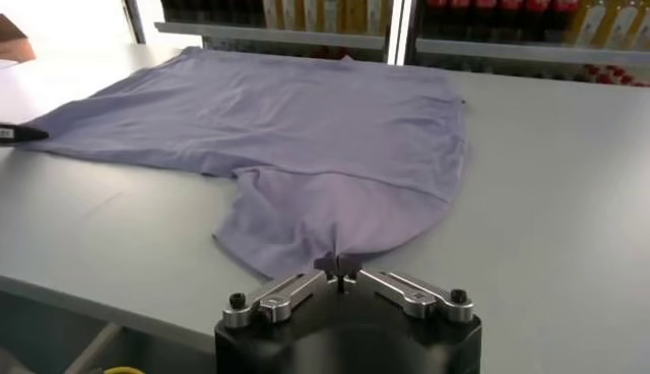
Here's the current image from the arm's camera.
What's the camera depth reading for point column 199, row 281, in centimetres? Digits only.
25.3

Can you estimate how far point column 449, row 182 is from point column 41, row 87, in centimetres? Digits only.
65.3

Could you work out the distance between point column 416, row 77 and point column 199, row 281, in centimetres? Digits only.
49.4

Is the separation between point column 449, row 182 and the camera under 74 centimetres?
Yes.

